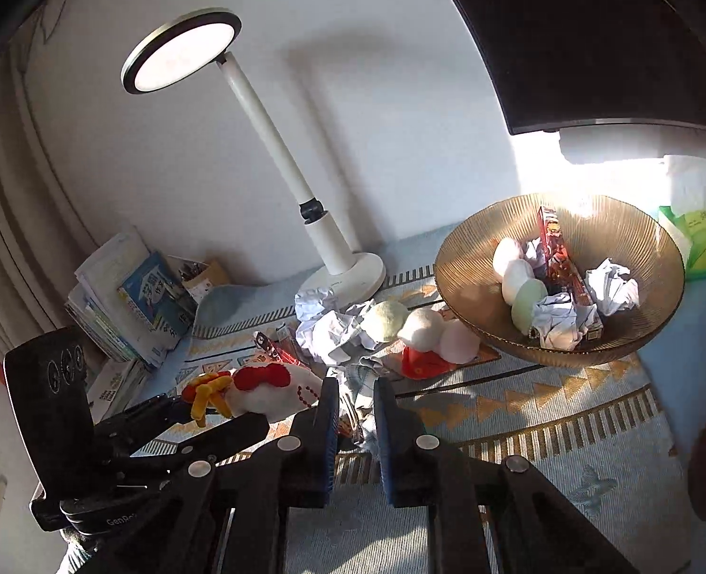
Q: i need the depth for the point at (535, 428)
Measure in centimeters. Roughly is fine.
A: 18
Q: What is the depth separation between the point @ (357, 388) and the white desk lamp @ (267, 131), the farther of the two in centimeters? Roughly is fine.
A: 12
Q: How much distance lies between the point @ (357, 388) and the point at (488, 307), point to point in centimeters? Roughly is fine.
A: 17
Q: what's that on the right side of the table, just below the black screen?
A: it's a big ribbed amber-brown bowl with some things inside it.
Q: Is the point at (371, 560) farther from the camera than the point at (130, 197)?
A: No
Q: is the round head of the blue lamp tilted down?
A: the lamp is actually white, with a black rim around its round, tilted head.
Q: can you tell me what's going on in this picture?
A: a black gripper is reaching over a patterned cloth on a table scattered with crumpled paper, soft toys and wrappers, with a lamp, a stack of books and a bowl behind them.
